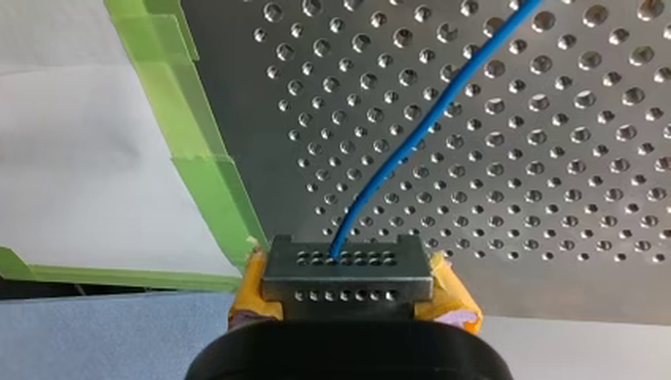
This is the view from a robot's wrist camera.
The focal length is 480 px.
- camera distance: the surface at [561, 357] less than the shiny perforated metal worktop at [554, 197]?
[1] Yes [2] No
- 2
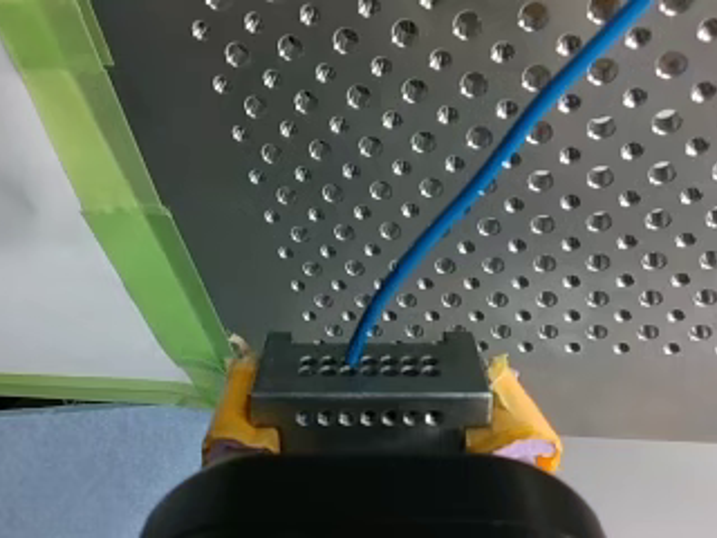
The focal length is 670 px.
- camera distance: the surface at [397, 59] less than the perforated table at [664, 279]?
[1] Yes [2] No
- 1
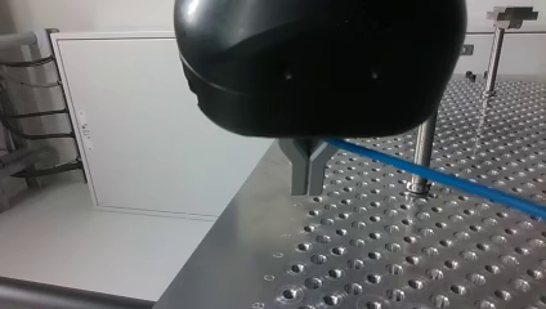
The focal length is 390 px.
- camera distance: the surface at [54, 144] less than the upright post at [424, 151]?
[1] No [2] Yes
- 1
